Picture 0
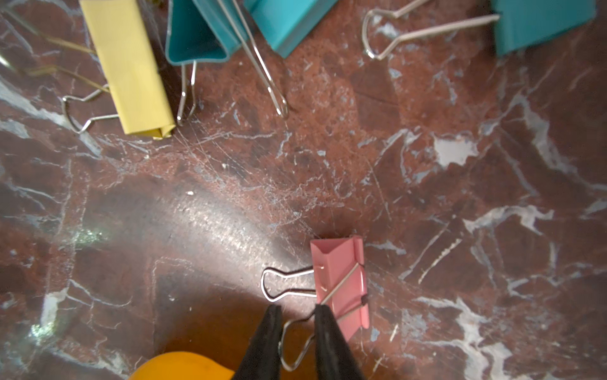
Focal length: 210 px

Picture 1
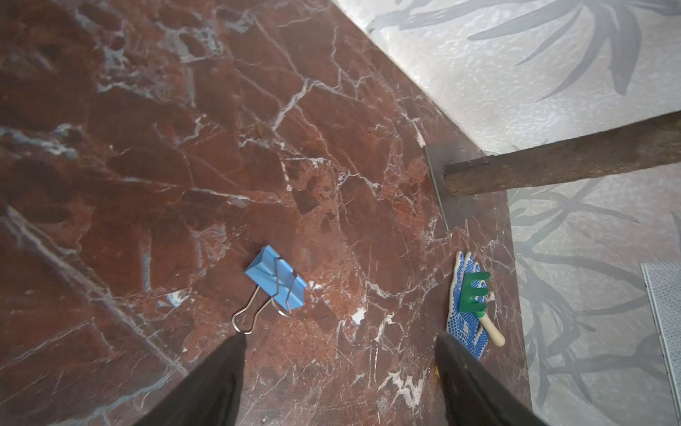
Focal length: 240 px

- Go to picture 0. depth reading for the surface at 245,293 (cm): 13
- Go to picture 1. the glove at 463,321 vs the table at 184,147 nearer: table
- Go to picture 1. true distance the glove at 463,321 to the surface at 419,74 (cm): 43
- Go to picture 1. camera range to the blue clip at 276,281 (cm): 19
